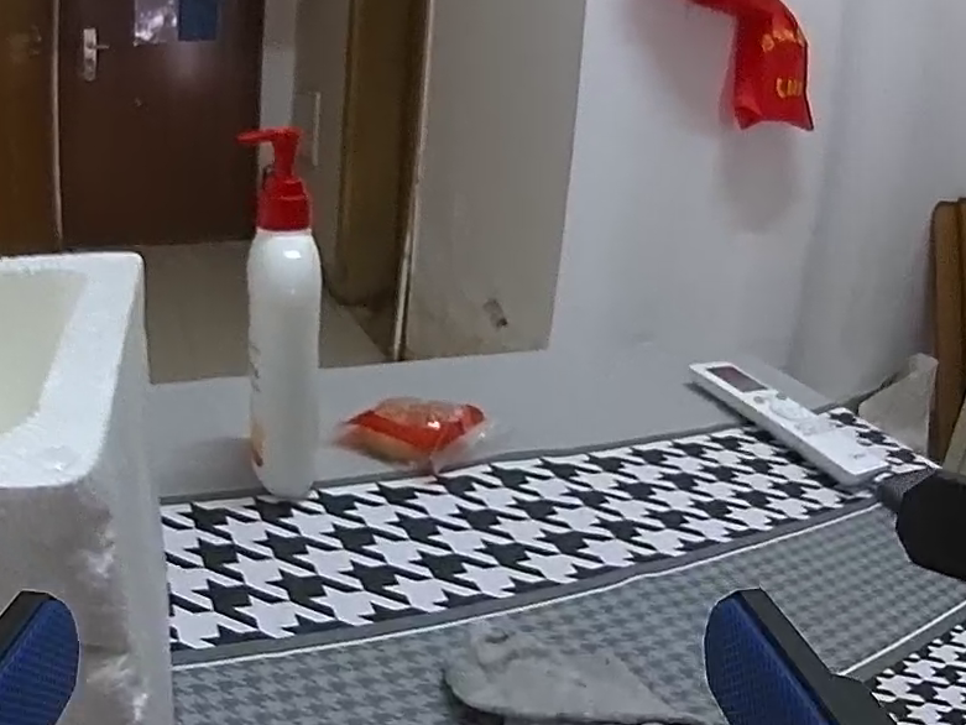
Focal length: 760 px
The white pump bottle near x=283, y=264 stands one hundred sixty millimetres high.
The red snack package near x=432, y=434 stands twenty-nine millimetres high.
